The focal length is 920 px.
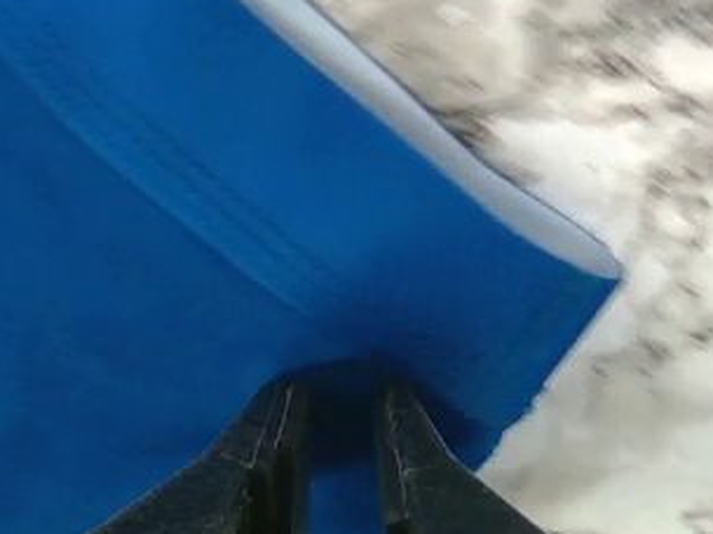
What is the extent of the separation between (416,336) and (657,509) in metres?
0.06

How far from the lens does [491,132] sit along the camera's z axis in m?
0.14

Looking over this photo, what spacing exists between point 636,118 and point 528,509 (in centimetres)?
7.0

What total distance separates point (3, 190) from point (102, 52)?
0.094 feet

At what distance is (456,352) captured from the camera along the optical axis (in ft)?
0.46

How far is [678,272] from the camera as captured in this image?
0.14 meters

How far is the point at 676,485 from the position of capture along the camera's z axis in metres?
0.15

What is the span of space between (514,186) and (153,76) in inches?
2.24

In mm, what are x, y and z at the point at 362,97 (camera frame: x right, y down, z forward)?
(1, -25, 136)

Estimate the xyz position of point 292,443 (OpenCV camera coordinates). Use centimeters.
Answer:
(-0.8, 2.3, 12.0)

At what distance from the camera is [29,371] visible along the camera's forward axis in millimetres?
159

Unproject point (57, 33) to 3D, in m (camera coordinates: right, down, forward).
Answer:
(-0.044, -0.035, 0.138)

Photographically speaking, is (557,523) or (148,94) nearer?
(148,94)

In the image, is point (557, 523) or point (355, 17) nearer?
point (355, 17)

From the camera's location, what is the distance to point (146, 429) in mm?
159

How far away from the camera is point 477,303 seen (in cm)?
13.8

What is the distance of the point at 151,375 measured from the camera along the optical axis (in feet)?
0.51

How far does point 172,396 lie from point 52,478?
3.1cm

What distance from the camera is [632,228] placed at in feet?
0.46

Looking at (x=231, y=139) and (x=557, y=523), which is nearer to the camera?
(x=231, y=139)

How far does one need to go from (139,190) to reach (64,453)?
53 mm
